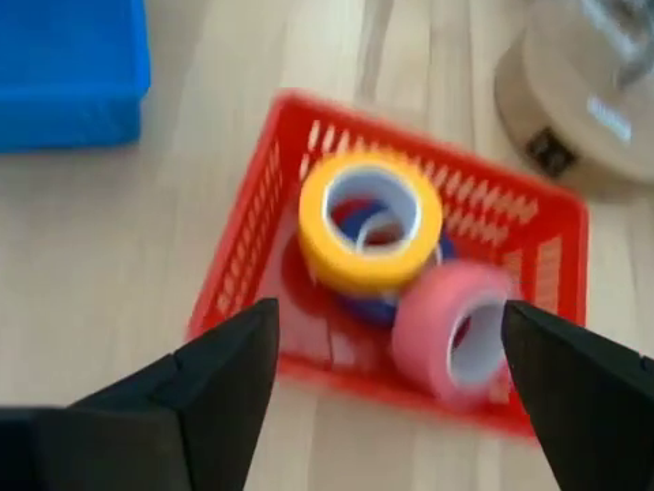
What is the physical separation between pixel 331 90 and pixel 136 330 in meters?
0.166

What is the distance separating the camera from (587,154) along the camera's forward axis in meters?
0.243

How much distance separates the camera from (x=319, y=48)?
10.54 inches

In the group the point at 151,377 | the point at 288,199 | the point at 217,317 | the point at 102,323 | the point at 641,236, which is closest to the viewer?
the point at 151,377

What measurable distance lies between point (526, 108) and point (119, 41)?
231 millimetres

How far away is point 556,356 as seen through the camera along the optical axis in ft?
0.262

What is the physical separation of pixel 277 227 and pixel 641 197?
240 mm

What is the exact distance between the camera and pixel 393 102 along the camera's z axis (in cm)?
26.5

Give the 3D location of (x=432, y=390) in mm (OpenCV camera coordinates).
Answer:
(42, 58, 174)

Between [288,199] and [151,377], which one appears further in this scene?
[288,199]

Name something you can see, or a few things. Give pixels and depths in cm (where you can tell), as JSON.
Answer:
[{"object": "blue roll", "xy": [374, 311], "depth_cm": 20.0}, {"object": "red basket", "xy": [260, 205]}]

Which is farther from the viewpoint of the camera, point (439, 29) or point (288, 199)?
point (439, 29)

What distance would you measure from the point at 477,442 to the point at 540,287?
0.266 ft

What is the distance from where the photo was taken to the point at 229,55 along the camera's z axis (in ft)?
0.831

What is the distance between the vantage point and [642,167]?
24.6cm

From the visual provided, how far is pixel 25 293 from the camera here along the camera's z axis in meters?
0.194

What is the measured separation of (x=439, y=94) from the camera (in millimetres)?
275

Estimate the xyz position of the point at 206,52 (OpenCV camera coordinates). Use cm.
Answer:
(-6.7, -10.8, 25.1)
